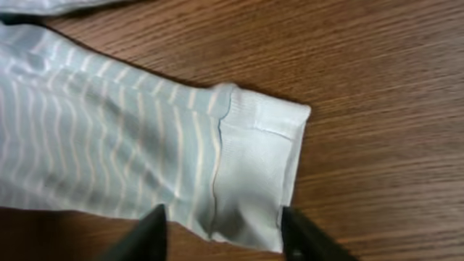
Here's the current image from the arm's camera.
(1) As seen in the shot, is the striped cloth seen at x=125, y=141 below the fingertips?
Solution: no
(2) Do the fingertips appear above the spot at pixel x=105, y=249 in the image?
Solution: yes
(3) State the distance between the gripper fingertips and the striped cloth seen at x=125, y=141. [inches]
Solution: 2.9
